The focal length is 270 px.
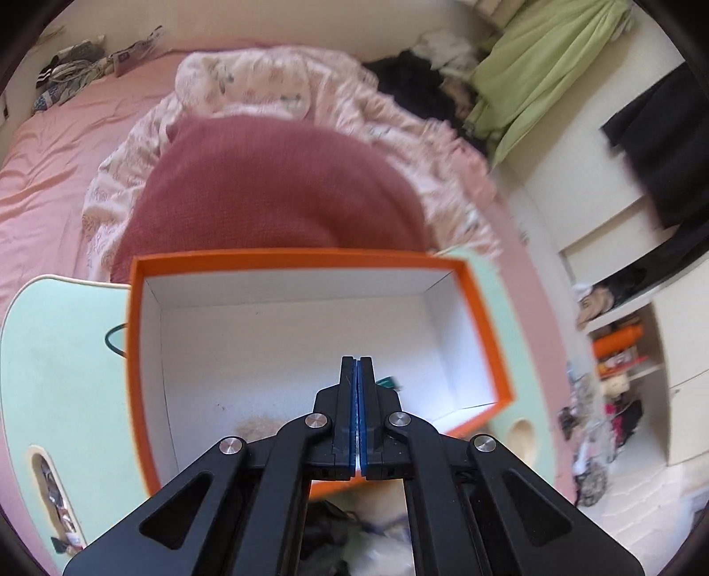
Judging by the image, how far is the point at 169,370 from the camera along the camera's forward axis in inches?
5.70

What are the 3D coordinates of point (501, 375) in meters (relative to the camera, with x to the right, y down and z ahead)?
(0.111, 0.057, 0.177)

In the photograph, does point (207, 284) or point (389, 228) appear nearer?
point (207, 284)

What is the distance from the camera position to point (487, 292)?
1.020ft

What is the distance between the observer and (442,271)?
21.6cm

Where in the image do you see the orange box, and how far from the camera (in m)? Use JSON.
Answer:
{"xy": [309, 259], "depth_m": 0.159}

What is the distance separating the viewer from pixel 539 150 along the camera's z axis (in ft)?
2.401

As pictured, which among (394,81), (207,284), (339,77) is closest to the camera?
(207,284)

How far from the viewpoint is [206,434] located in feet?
0.456

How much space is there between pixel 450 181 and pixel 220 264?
0.522 meters

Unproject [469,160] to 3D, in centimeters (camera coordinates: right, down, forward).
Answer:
(28.6, -33.8, 56.8)

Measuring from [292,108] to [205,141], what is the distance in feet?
0.917

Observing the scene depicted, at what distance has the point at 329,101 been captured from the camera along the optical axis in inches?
17.06

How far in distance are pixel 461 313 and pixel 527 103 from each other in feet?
3.142

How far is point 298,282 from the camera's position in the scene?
178mm

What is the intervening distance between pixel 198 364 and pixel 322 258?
10.7 centimetres

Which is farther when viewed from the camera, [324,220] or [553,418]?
[553,418]

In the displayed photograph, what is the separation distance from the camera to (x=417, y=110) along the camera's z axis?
73.9cm
